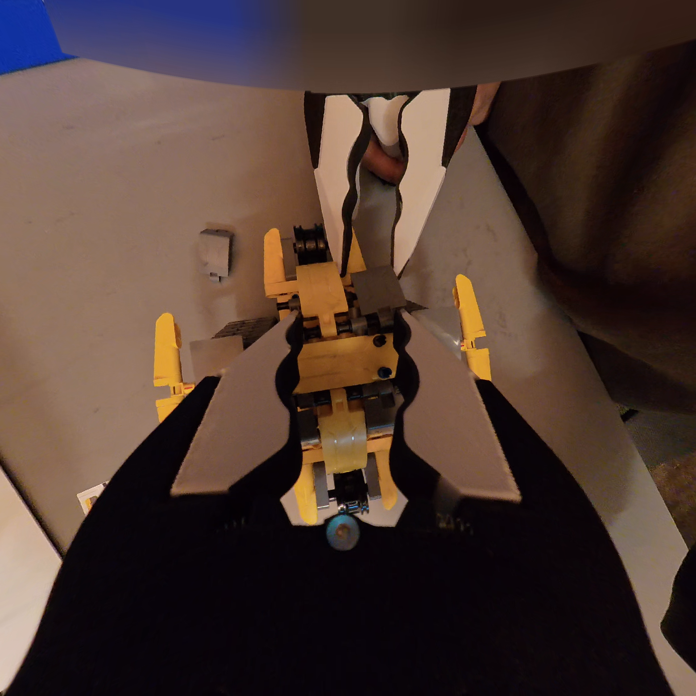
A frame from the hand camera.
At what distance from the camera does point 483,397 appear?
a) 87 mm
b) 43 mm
a
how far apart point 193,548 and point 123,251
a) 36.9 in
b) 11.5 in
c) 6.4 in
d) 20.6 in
b
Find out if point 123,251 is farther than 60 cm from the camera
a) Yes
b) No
b
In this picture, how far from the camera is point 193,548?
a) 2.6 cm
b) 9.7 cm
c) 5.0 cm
c
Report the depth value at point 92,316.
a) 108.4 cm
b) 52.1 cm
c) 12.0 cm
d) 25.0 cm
d
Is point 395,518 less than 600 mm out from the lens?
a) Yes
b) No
a
